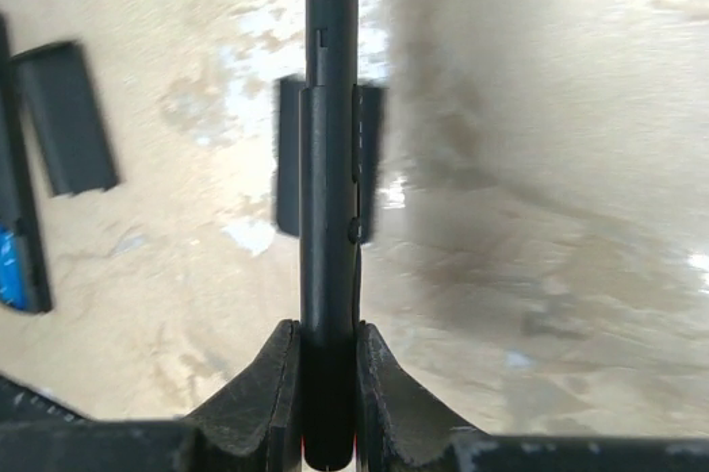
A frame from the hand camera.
Operator: What's your best estimate of how long the small black cover at <52, 69> is?
Robot: 6.1 centimeters
